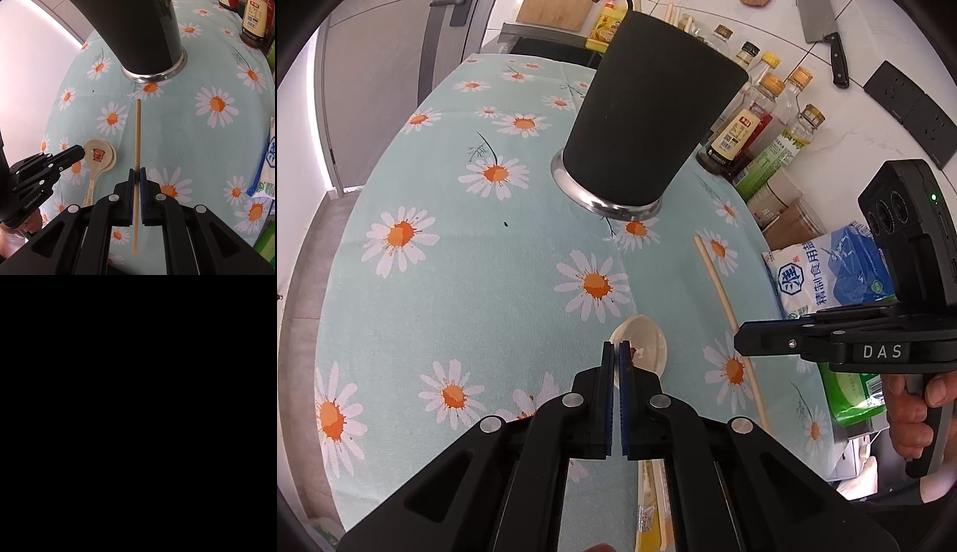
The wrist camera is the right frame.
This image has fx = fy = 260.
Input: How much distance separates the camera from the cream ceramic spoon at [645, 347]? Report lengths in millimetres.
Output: Maybe 150 millimetres.
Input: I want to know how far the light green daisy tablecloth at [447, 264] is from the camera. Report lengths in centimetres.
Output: Around 14.3 centimetres.
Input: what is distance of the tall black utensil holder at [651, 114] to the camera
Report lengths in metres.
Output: Close to 0.152 metres.
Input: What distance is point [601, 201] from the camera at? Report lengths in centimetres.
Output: Around 21.8 centimetres.
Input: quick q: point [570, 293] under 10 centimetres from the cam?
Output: nope
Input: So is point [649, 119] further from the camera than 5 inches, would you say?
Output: yep
